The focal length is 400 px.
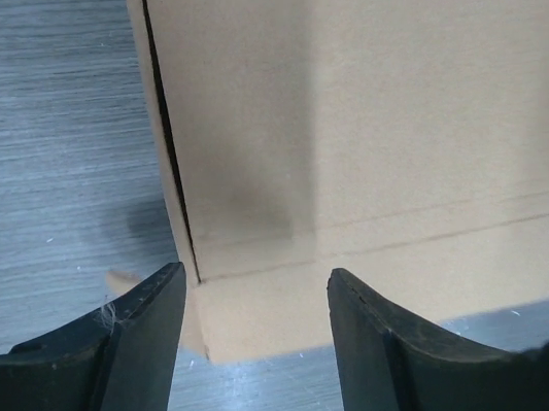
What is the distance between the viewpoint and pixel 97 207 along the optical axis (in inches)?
8.15

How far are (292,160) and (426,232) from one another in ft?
0.241

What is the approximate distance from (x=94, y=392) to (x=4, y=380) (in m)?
0.025

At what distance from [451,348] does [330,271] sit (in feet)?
0.346

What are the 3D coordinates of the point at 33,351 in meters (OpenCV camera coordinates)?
(-0.042, 0.025, 0.067)

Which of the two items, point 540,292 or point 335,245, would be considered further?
point 540,292

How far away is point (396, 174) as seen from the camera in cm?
16.6

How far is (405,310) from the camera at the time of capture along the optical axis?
0.100 m

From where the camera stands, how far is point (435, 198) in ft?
0.575

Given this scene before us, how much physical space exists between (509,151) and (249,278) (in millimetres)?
122

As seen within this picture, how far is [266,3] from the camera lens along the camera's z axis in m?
0.129

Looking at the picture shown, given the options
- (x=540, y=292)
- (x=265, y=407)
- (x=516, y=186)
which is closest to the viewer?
(x=516, y=186)

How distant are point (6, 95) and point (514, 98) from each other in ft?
0.706

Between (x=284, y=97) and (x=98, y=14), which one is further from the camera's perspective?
(x=98, y=14)

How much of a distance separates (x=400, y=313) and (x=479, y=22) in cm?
11.3

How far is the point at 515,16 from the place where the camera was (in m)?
0.151

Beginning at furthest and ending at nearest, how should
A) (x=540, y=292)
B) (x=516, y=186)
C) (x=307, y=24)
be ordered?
(x=540, y=292)
(x=516, y=186)
(x=307, y=24)

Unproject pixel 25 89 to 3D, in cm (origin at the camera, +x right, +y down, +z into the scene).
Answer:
(-11.2, -5.2, 17.7)

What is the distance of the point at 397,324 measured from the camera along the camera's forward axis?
3.52 inches

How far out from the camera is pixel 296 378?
0.972 ft

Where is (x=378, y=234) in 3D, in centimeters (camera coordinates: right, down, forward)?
(4.5, 1.3, 17.6)

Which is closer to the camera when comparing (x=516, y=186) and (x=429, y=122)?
(x=429, y=122)

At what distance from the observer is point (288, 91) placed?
0.466ft
